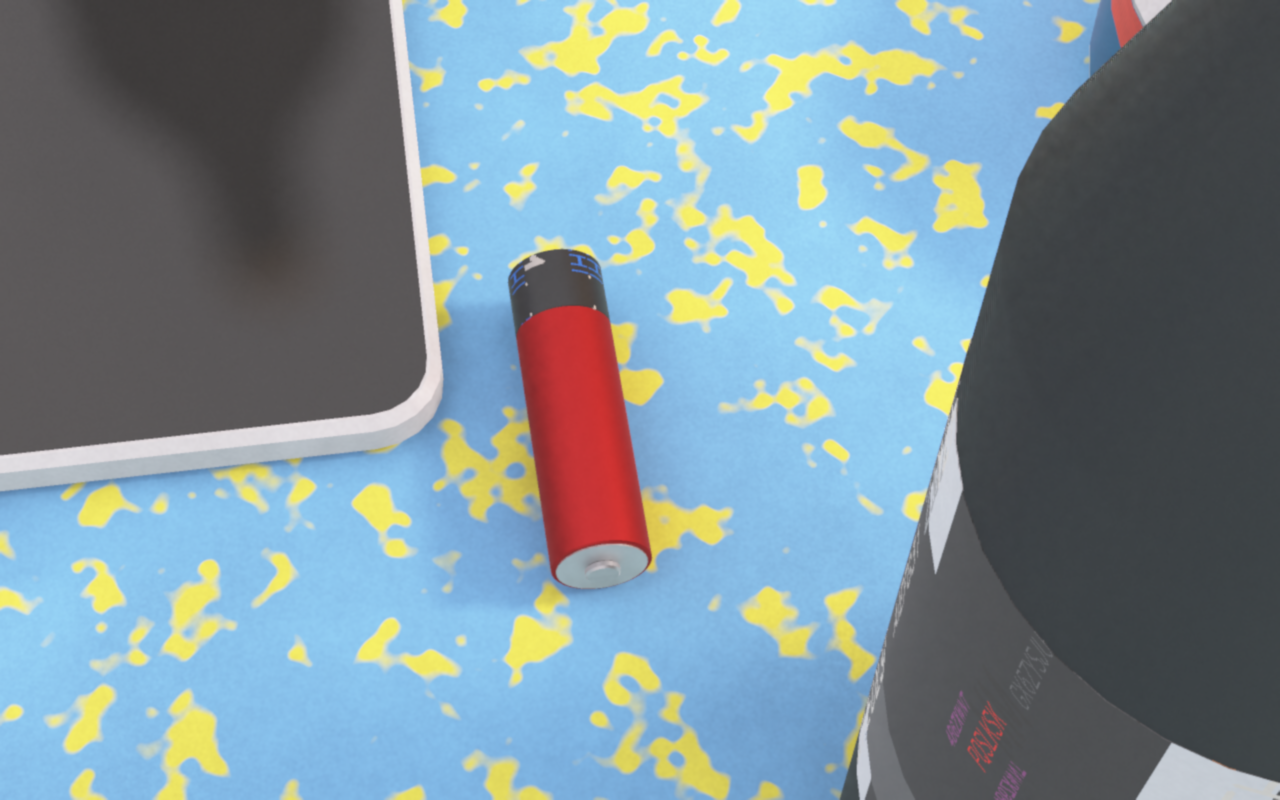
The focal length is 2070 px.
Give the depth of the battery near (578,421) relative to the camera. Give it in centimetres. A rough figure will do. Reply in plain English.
In this image, the depth of the battery near (578,421) is roughly 29cm.

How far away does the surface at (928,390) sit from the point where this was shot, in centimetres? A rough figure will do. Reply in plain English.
The z-distance from the camera to the surface at (928,390) is 31cm.

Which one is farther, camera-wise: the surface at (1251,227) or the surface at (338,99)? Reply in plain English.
Of the surface at (1251,227) and the surface at (338,99), the more distant from the viewpoint is the surface at (338,99).

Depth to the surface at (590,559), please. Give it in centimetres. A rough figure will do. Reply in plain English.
Measured from the camera, the surface at (590,559) is 28cm away.

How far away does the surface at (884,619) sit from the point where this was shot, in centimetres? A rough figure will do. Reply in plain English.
The distance from the camera to the surface at (884,619) is 29cm.

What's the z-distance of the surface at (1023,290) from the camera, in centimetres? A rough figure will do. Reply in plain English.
The z-distance from the camera to the surface at (1023,290) is 15cm.

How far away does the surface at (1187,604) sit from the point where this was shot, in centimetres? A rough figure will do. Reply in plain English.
The camera's distance to the surface at (1187,604) comes out to 14cm.

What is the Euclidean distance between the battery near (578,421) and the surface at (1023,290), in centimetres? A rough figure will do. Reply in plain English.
From the battery near (578,421) to the surface at (1023,290) it is 15cm.

